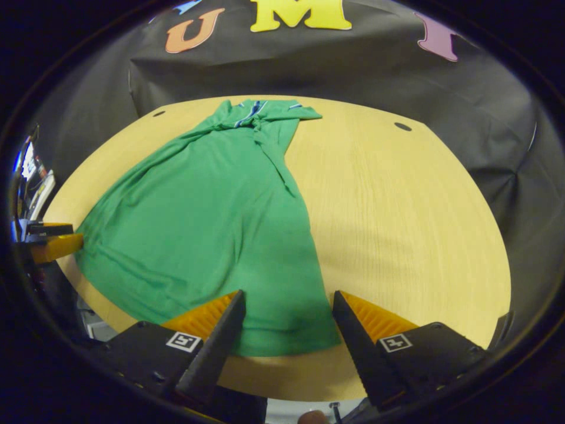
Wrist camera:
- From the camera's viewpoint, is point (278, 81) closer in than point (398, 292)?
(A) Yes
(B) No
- B
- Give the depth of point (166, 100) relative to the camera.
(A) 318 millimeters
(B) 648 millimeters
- B
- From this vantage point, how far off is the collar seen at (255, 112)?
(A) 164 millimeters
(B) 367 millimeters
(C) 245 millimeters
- B
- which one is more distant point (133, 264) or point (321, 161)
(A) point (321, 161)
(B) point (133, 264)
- A
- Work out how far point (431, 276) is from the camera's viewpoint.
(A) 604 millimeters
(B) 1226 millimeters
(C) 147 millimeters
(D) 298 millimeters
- C
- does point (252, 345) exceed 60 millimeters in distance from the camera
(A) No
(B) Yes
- B
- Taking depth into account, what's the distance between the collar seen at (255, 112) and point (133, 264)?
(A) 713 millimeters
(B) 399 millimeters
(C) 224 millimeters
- B
